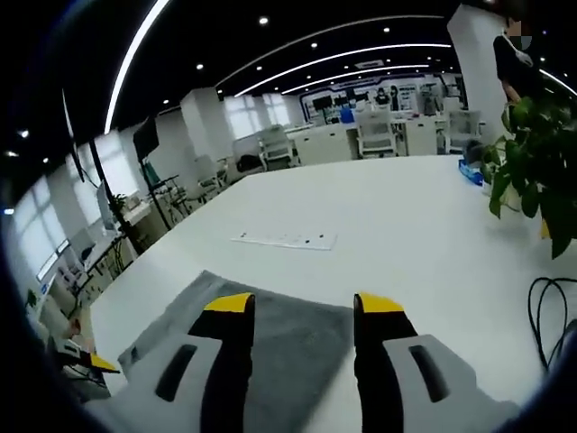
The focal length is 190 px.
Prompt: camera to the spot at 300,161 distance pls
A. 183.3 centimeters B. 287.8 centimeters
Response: B

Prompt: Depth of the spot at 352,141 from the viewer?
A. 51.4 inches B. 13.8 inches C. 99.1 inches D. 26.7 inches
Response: C

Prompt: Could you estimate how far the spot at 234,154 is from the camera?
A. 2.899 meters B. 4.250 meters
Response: A

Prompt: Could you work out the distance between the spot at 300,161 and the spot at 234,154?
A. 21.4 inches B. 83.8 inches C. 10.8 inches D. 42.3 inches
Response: D

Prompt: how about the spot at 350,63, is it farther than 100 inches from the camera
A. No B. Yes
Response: B

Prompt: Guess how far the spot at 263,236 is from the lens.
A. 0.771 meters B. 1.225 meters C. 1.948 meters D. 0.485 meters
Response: D

